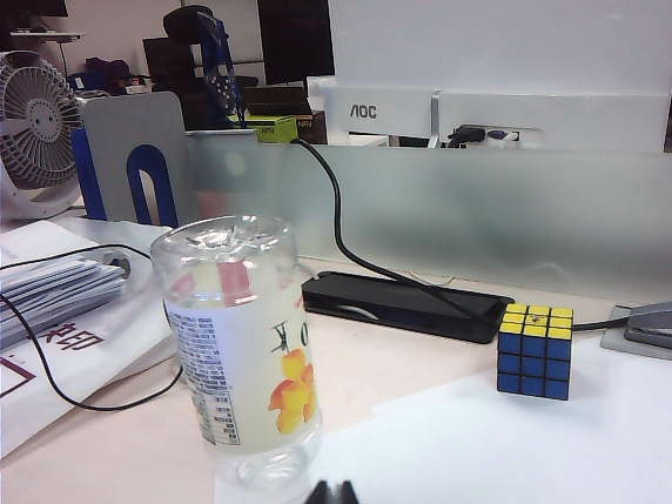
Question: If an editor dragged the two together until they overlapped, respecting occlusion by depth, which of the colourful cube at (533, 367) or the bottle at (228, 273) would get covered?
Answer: the colourful cube

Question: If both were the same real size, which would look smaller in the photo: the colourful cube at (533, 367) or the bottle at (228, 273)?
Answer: the colourful cube

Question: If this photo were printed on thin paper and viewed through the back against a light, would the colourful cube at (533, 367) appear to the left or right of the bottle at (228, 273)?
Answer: left

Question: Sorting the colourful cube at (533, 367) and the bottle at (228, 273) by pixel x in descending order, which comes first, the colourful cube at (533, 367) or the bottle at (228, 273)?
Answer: the colourful cube

